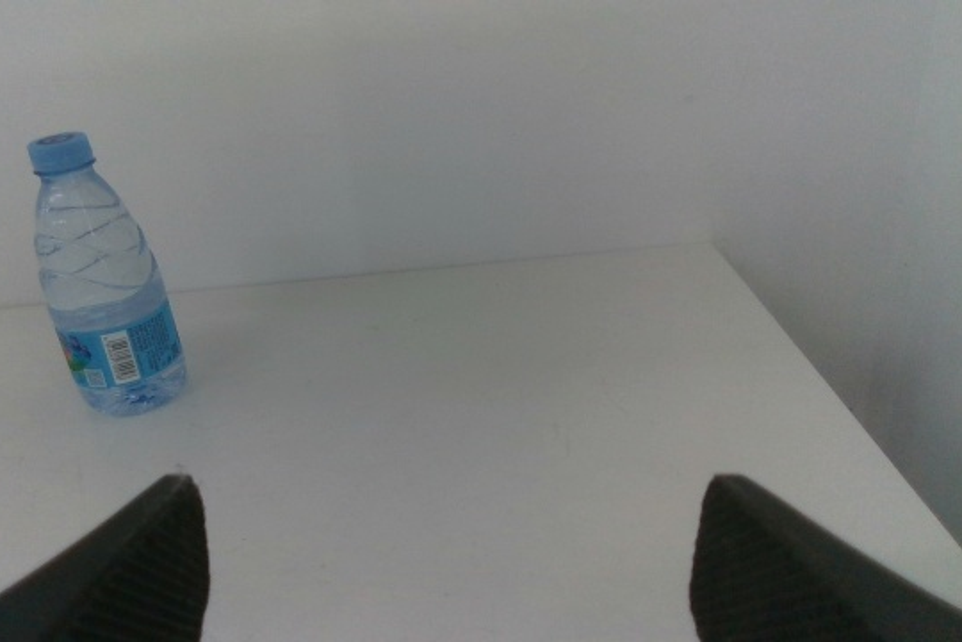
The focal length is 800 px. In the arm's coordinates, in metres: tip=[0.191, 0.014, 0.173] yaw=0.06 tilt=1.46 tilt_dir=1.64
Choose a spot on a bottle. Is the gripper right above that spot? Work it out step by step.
Bottle: at (100, 279)
Going straight down, the gripper lands: below the image
Error right in the image ≈ -0.190 m
Error up in the image ≈ 0.328 m
Image right, in the arm's axes = (cos(yaw), sin(yaw)) = (cos(0.06), sin(0.06)) = (0.998, 0.060)
Image up, in the arm's axes = (-sin(yaw), cos(yaw)) = (-0.060, 0.998)
Move = error right * image right + error up * image up = -0.190 * (0.998, 0.060) + 0.328 * (-0.060, 0.998) = (-0.209, 0.316) m
Target = tip + move = (0.191, 0.014) + (-0.209, 0.316) = (-0.018, 0.330) m
Length of the move = sqrt((-0.209)^2 + 0.316^2) = 0.379 m
Lined up (within 0.02 m)? 0.379 >= 0.02, so no
